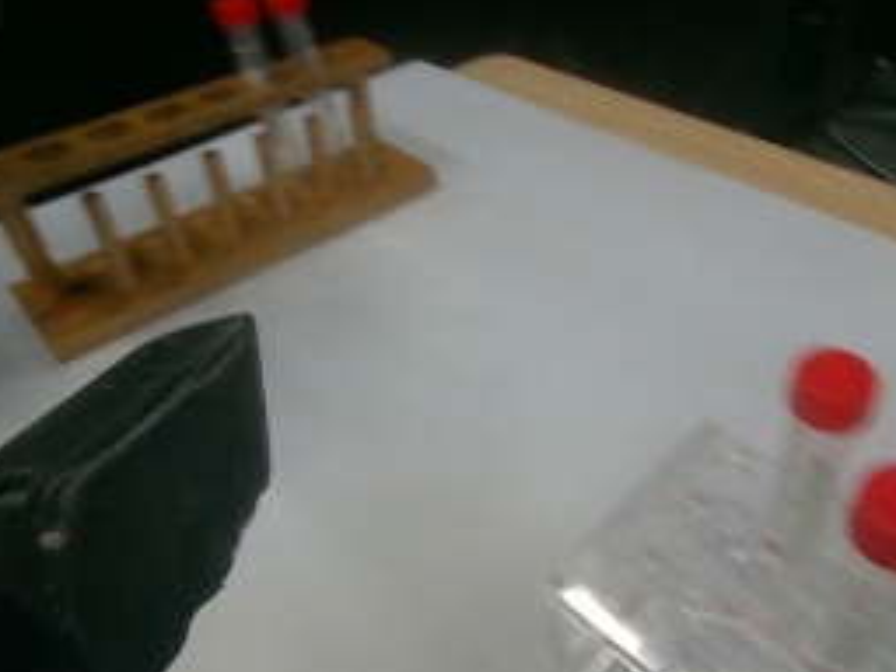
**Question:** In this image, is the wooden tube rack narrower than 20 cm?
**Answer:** yep

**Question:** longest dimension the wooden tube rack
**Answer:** It's 20.1 cm long.

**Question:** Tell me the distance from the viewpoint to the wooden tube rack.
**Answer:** Roughly 39.5 cm.

